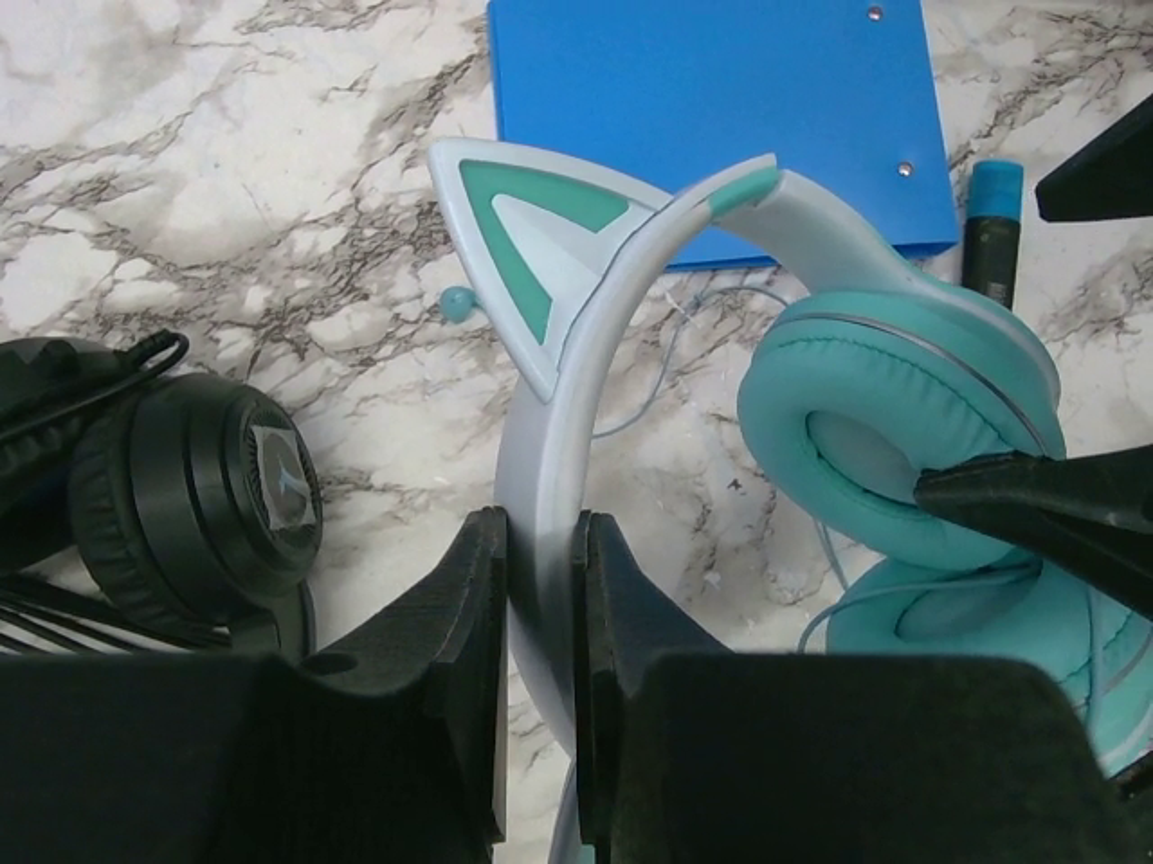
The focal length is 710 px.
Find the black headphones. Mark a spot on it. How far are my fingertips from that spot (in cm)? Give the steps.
Where the fingertips would meet: at (550, 530), depth: about 14.9 cm
Black headphones: at (177, 481), depth: about 23.3 cm
Ahead = object depth - fingertip depth = 23.3 - 14.9 = 8.4 cm
Right of the fingertips: about -12.8 cm
Down from the fingertips: about -0.5 cm
Straight-line distance = sqrt(ahead^2 + right^2 + down^2) = sqrt(8.4^2 + (-12.8)^2 + (-0.5)^2) = 15.3 cm
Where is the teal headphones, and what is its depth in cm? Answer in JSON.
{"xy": [890, 377], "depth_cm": 16.2}
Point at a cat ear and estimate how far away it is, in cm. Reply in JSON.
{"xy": [537, 220], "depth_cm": 14.4}
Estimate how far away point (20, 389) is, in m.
0.241
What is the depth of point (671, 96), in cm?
36.5
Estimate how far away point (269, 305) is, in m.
0.344
